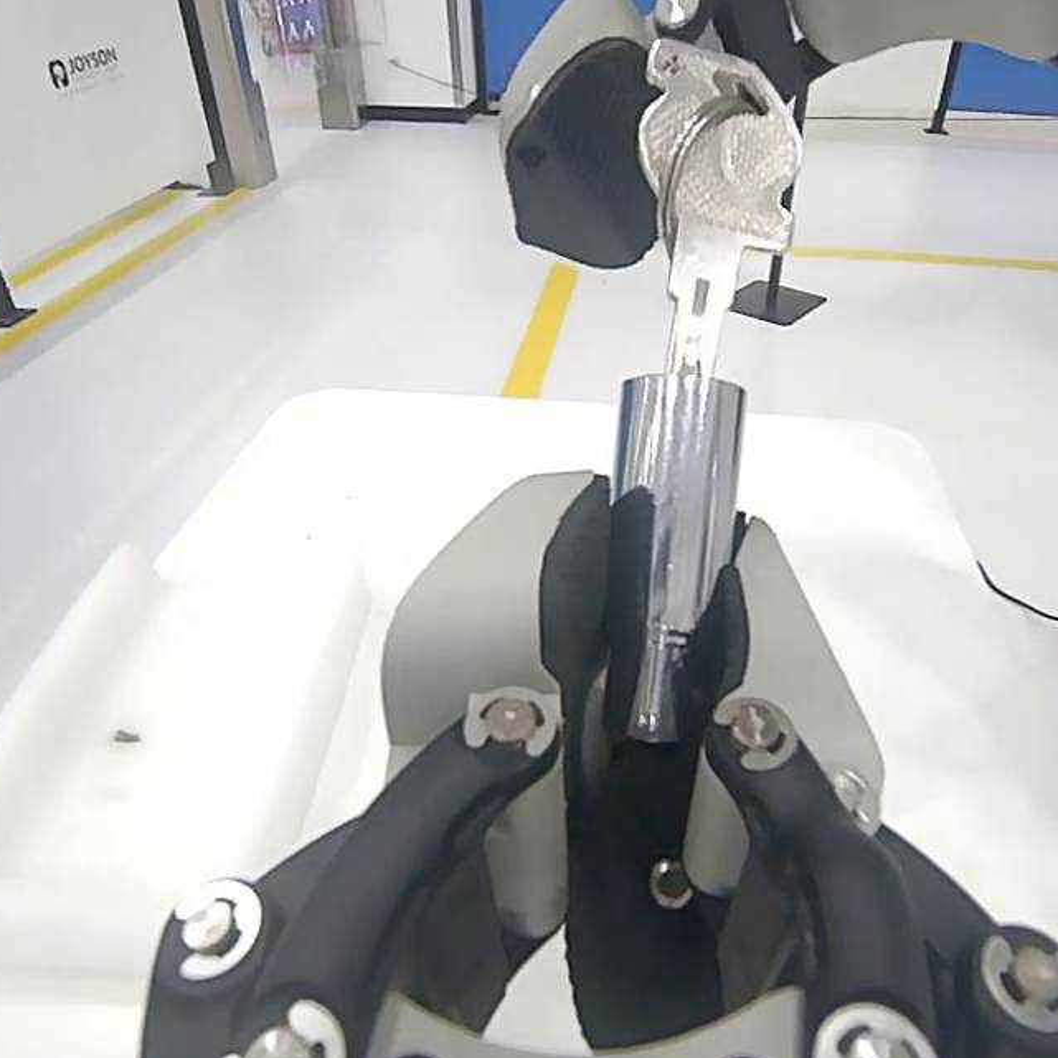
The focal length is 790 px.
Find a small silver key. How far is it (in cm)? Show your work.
Position in the image: (720, 147)
Edges: (659, 205), (791, 221)
Size in the image = sqrt((791 - 659)**2 + (221 - 205)**2) = 133 px
Real size ~ 2.1 cm
Distance from the camera = focal length * real size / size in the image = 790 * 2.1 / 133 = 12.5 cm
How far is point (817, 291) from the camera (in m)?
2.725
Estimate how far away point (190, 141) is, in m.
3.386
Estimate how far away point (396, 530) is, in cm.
60.1
